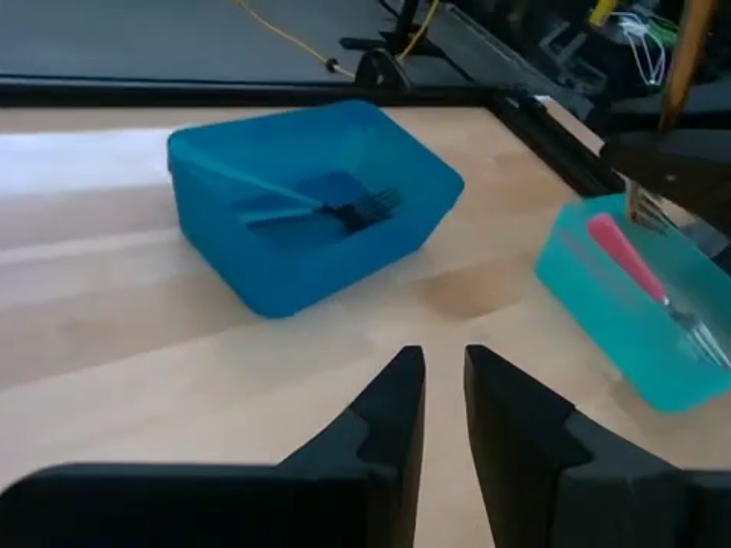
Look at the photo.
What depth would a depth sensor at the camera report for the spot at (51,404) in centimeters? Say it as you would aloud.
twenty-five centimetres
Checking: how far is the spot at (428,425) from the spot at (98,408) in centimeters? Say it as you would aloud.
eighteen centimetres
Report the depth value at the spot at (428,425). Answer in centimeters. Say it as you would aloud.
thirty centimetres
